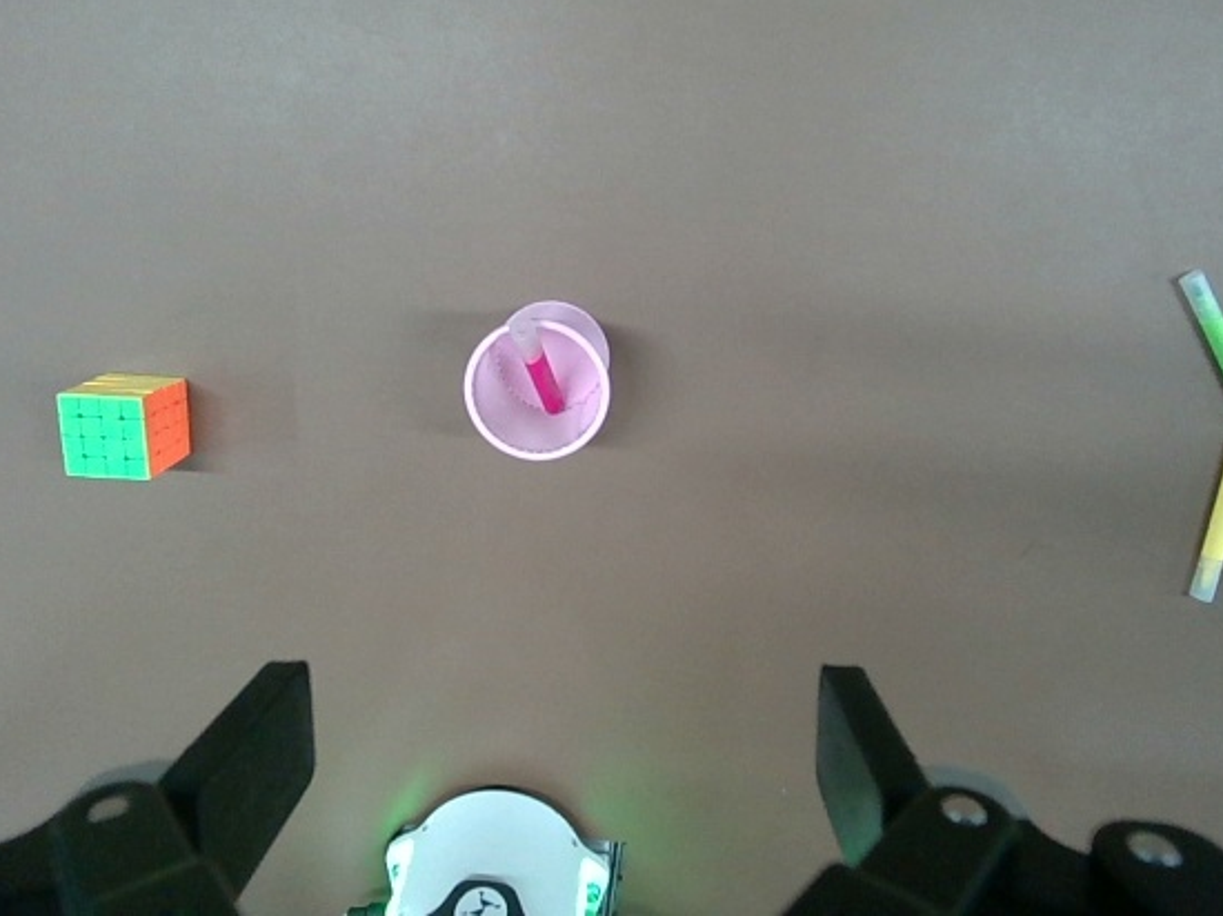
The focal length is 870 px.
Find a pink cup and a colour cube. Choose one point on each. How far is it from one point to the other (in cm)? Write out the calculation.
Pink cup: pixel (512, 421), depth ≈ 58.5 cm
Colour cube: pixel (121, 421), depth ≈ 59.7 cm
Offset across the image ≈ 27.5 cm
Depth offset = 59.7 − 58.5 = 1.2 cm
Straight-line distance = √(offset across the image² + depth offset²) = √(27.5² + 1.2²) = 27.5 cm
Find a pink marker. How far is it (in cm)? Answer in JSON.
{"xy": [521, 327], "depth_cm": 54.0}
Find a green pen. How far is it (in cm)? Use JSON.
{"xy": [1195, 283], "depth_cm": 60.2}
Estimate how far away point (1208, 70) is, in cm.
57.2
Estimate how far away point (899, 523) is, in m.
0.656
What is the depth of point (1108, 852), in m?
0.096
